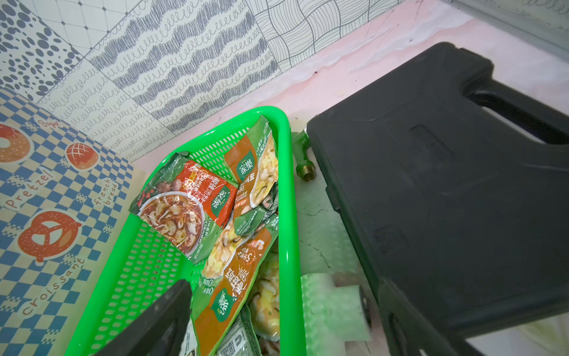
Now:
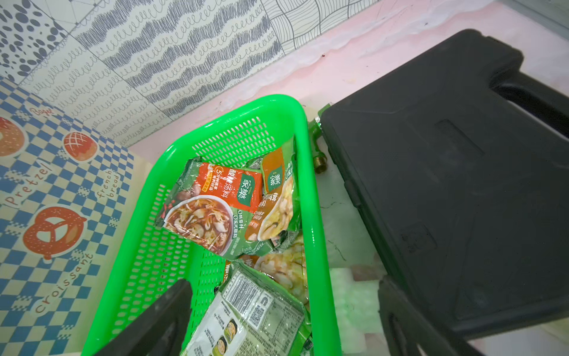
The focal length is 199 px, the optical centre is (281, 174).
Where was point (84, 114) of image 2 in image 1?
[94, 130]
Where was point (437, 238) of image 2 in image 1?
[409, 239]
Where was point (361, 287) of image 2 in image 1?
[340, 292]
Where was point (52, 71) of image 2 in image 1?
[67, 90]
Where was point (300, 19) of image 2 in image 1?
[295, 40]
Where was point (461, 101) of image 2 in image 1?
[435, 107]
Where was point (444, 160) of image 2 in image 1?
[417, 163]
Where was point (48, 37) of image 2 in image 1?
[65, 61]
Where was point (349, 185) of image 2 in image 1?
[330, 190]
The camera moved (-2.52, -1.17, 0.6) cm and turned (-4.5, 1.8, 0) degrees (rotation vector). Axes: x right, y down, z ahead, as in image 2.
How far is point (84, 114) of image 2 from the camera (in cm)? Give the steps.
In image 1: (94, 130)
Lens distortion: small
Without the rotation = (94, 130) rotated by (4.5, -1.8, 0) degrees = (78, 112)
Shift in x = 78 - 84 = -6 px, too small to triangulate
Estimated depth ≈ 61.1 cm
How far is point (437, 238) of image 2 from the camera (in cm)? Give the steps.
In image 1: (409, 239)
Lens distortion: small
Without the rotation = (409, 239) rotated by (4.5, -1.8, 0) degrees = (398, 221)
Shift in x = 398 - 437 = -39 px
Pixels from centre = 398 - 281 = 117 px
Depth = (focal length * move right - pixels from centre * move ahead) / shift = (199 * (-2.52) - 117 * 0.6) / (-39) = (-501.48 - 70.2) / (-39) = -571.68 / (-39) = 14.7 cm
